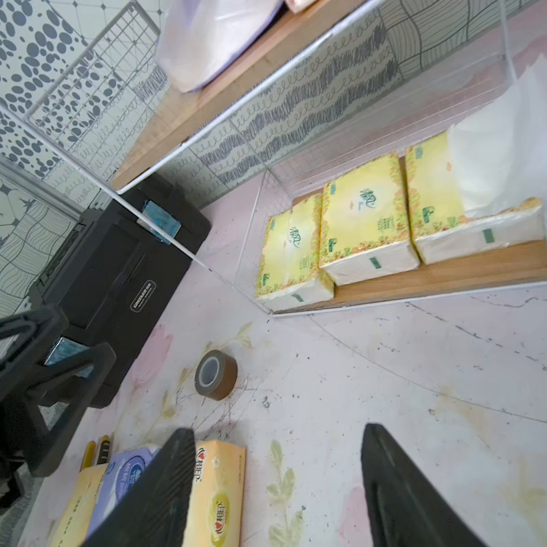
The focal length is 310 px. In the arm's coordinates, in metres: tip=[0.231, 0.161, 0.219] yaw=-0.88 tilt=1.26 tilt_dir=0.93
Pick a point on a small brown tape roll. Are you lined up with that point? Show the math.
Small brown tape roll: pixel (217, 369)
Going straight down, the gripper lands at: (447, 507)
Gap right in the picture ≈ -0.230 m
Gap up in the picture ≈ 0.145 m
Picture right, in the arm's axes = (cos(yaw), sin(yaw)) = (cos(-0.88), sin(-0.88)) = (0.637, -0.771)
Picture up, in the arm's axes = (-sin(yaw), cos(yaw)) = (0.771, 0.637)
Move = gap right × picture right + gap up × picture up = -0.230 × (0.637, -0.771) + 0.145 × (0.771, 0.637) = (-0.035, 0.270) m
New position = tip + move = (0.231, 0.161) + (-0.035, 0.270) = (0.196, 0.431) m
Distance to move = √((-0.035)² + 0.270²) = 0.272 m
Lined up (within 0.02 m)? 0.272 ≥ 0.02, so no
